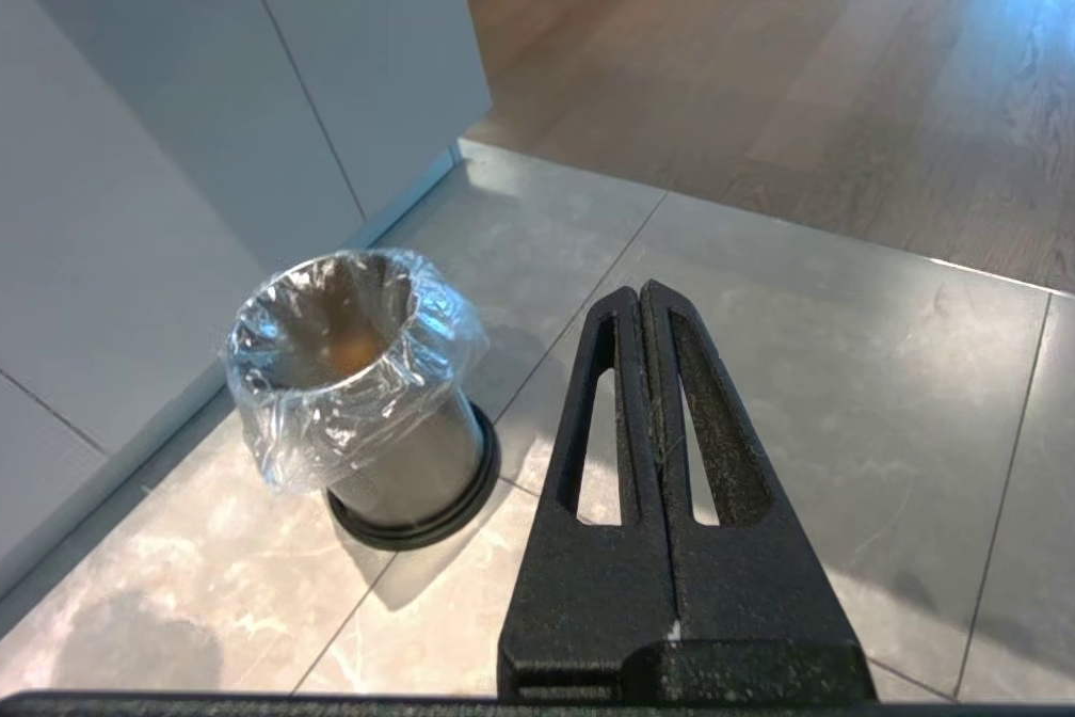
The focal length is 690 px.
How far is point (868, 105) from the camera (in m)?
1.252
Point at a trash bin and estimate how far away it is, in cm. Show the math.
Pixel: (356, 339)
Endpoints: (324, 257), (415, 547)
Apparent size = √((415 - 324)² + (547 - 257)²) = 304 px
True size ≈ 35.1 cm
Distance = focal length × true size / apparent size = 690 × 35.1 / 304 = 79.7 cm
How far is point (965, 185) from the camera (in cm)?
108.8
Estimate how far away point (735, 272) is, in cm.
103.0
